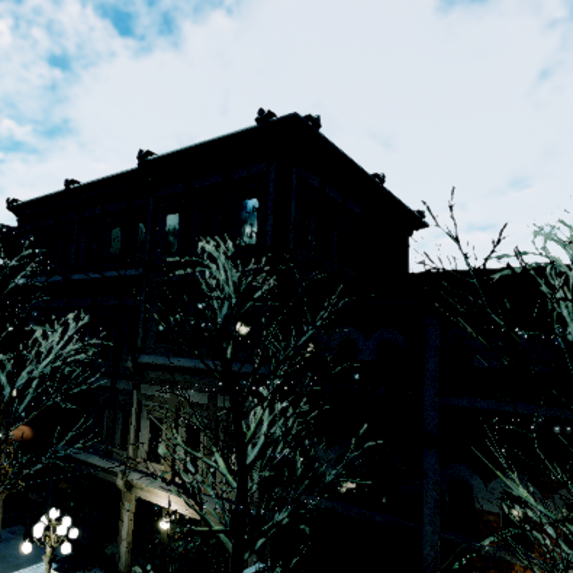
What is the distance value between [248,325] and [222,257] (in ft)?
13.4

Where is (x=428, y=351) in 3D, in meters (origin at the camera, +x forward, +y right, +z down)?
(10.74, 2.98, 1.42)

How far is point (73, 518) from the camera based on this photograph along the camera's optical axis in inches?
641

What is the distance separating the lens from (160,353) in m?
14.8

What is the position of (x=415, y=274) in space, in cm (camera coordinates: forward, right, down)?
(1087, 273, -27)

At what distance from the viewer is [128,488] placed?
14309 millimetres

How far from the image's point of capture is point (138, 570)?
13999mm

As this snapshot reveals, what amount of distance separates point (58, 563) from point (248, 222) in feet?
44.5

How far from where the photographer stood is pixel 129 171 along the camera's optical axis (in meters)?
16.2

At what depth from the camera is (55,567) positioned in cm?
1481

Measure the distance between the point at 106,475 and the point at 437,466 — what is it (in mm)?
11083

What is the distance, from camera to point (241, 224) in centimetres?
1383

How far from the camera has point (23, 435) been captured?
16.7 m

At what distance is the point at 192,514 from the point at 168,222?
918cm

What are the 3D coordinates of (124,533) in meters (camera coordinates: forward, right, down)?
(14.37, -5.36, 8.01)

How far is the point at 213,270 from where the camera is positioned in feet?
30.8
